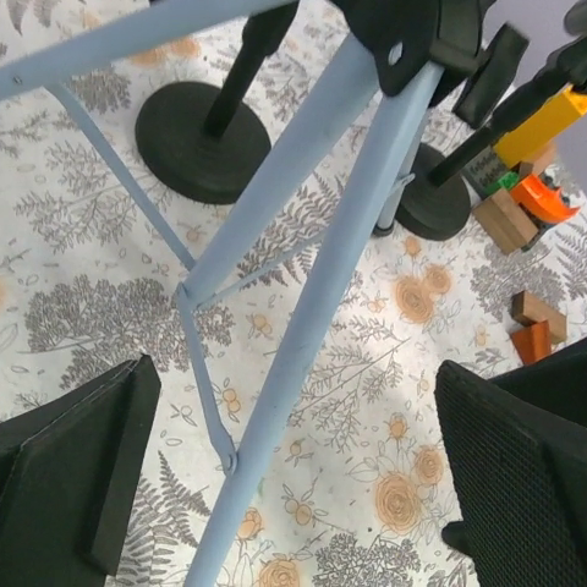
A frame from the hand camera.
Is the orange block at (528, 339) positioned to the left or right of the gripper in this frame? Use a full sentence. Horizontally, the orange block at (528, 339) is offset from the gripper to the right.
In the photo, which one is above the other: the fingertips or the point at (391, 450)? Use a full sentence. In the photo, the fingertips are above the point at (391, 450).
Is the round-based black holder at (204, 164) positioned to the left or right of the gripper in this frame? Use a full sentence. Horizontally, the round-based black holder at (204, 164) is offset from the gripper to the left.
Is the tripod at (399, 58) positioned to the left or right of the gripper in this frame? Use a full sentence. Horizontally, the tripod at (399, 58) is offset from the gripper to the right.
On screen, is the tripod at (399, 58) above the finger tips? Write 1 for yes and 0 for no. 1.
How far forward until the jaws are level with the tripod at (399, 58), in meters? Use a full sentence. The along-axis distance from the fingertips to the tripod at (399, 58) works out to 0.059 m.
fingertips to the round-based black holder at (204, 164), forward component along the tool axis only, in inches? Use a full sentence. Along the tool axis, the round-based black holder at (204, 164) sits beyond the tool tip by 9.9 in.
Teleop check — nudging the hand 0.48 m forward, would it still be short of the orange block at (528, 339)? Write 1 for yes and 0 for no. 0
